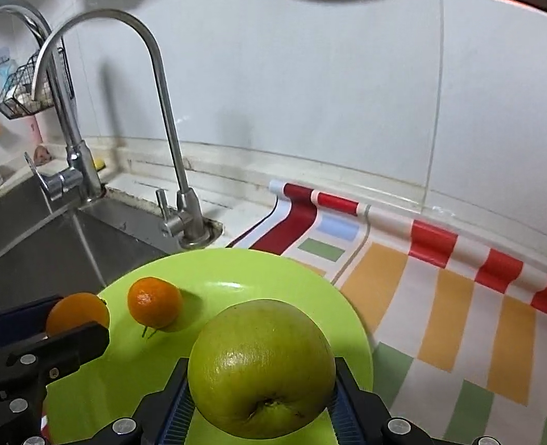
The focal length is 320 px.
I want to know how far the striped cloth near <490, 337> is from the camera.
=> 7.7 inches
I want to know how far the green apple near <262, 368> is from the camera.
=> 3.1 inches
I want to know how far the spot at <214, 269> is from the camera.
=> 10.3 inches
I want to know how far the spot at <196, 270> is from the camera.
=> 10.2 inches
